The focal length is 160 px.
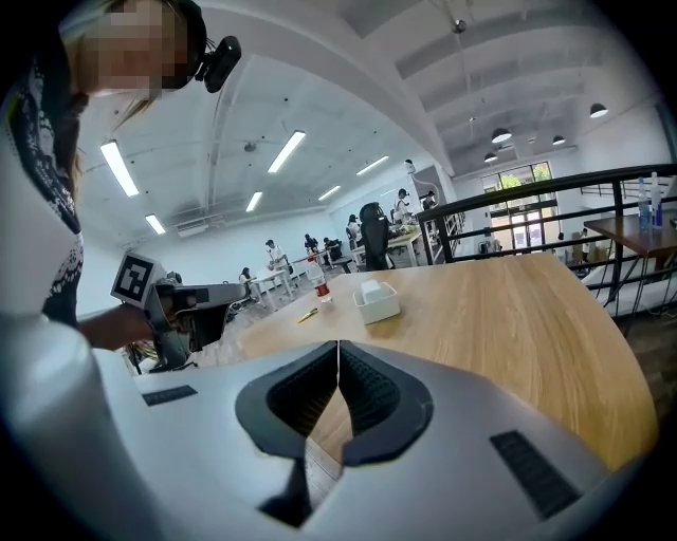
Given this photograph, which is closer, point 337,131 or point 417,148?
point 337,131

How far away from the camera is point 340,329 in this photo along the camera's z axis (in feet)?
1.601

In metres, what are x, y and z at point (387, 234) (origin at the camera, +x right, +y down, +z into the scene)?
(0.530, -0.354, 1.653)

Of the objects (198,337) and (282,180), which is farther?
(282,180)

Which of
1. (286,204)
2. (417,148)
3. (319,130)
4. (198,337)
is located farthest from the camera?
(286,204)

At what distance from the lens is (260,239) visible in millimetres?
5282

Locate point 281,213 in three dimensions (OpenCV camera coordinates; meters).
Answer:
(-2.114, -1.992, 5.652)

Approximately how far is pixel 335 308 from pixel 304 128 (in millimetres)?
4065

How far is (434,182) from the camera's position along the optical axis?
425.1 cm

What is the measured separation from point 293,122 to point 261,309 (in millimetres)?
4538

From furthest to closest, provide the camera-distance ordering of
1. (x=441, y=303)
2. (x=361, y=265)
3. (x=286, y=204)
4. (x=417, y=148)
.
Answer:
1. (x=286, y=204)
2. (x=417, y=148)
3. (x=361, y=265)
4. (x=441, y=303)

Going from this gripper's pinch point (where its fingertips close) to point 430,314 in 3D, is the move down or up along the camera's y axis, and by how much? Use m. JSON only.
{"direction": "down", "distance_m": 0.078}

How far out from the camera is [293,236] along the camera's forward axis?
5.720 meters

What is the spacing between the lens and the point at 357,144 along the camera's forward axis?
4185mm

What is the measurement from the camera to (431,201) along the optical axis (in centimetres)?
430.7

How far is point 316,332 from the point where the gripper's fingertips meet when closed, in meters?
0.443

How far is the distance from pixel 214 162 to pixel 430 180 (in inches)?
229.70

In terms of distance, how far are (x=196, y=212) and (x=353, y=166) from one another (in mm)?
5649

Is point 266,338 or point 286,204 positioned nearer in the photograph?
point 266,338

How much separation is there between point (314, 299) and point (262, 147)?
157.21 inches

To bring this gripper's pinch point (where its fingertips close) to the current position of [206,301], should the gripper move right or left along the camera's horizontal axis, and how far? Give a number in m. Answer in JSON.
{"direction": "left", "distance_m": 0.178}

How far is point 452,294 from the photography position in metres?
0.435

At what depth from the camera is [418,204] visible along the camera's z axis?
15.010 ft

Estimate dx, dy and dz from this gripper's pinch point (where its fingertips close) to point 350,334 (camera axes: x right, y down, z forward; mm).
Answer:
(43, 143, 335)

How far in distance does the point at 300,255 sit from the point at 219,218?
3.149 meters

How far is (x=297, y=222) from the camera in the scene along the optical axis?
229.32 inches

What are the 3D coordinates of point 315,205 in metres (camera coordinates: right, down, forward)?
(-0.902, -2.469, 6.138)
